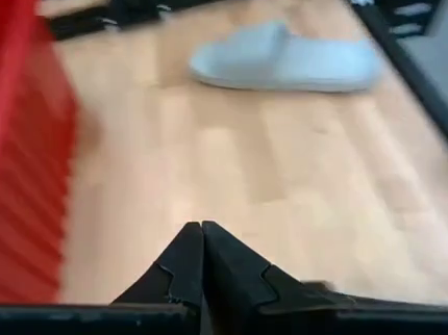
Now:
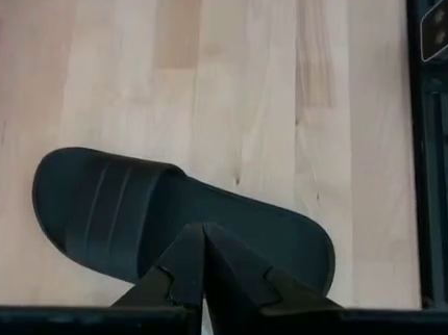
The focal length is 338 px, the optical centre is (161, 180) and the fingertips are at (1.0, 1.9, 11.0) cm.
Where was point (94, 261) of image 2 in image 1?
out of view
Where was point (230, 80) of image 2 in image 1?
[325, 203]
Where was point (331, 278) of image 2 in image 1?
out of view
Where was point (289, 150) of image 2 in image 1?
[402, 251]
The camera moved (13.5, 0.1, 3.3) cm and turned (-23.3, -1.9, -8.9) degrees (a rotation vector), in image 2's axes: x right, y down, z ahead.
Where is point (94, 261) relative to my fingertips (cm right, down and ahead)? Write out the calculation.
In image 1: out of view, so can't triangulate
Depth by eye ≈ 25.9 cm
Right of the camera = (x - centre x) · depth / focal length = (94 - 161) · 25.9 / 338 = -5.1 cm
Down from the camera = (y - centre y) · depth / focal length = (261 - 180) · 25.9 / 338 = 6.2 cm
From the fingertips = (right, down, depth) - fingertips = (-5.1, 6.2, 25.9) - (1.0, 1.9, 11.0) = (-6.1, 4.3, 14.9) cm
Between the fingers? no
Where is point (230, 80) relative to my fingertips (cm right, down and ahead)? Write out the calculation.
In image 1: (325, 203)
Lens distortion: small
Corrected for the turn = (325, 203) rotated by (23.3, 1.9, 8.9) degrees = (352, 89)
Disparity in x = 352 - 230 = 122 px
Pixels from centre = 352 - 161 = 191 px
Depth = (focal length · move right - pixels from centre · move ahead) / disparity = (338 · 13.5 - 191 · 3.3) / 122 = (4563 - 630.3) / 122 = 3932.7 / 122 = 32.2 cm
Right of the camera = (x - centre x) · depth / focal length = (230 - 161) · 32.2 / 338 = 6.6 cm
Down from the camera = (y - centre y) · depth / focal length = (80 - 180) · 32.2 / 338 = -9.5 cm
From the fingertips = (right, down, depth) - fingertips = (6.6, -9.5, 32.2) - (1.0, 1.9, 11.0) = (5.6, -11.4, 21.2) cm
Between the fingers? no
